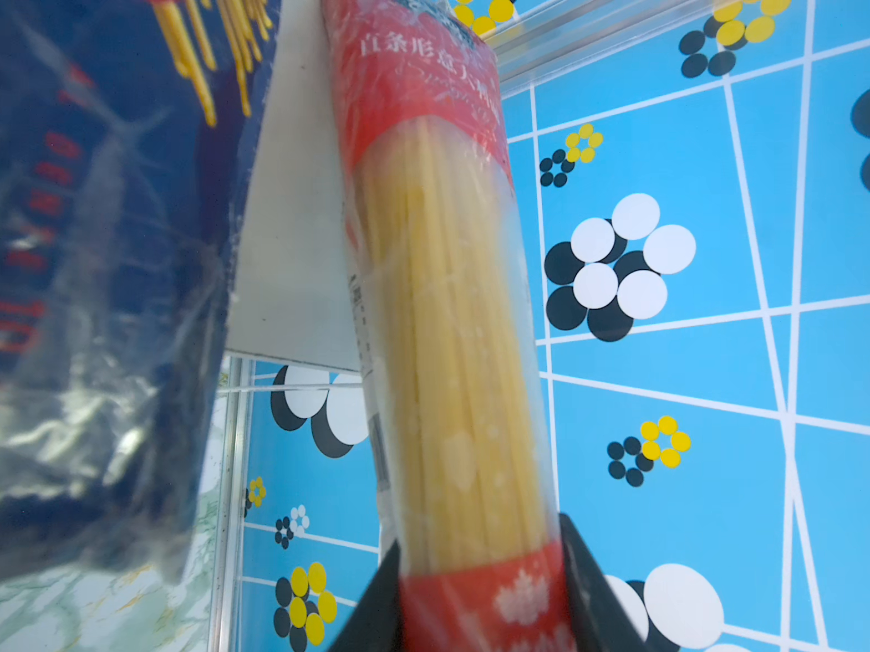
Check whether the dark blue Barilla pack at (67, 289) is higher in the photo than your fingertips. Yep.
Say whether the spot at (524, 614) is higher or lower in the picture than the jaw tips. Lower.
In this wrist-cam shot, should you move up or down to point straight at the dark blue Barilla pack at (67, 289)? Up.
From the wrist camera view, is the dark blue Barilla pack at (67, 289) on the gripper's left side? Yep.
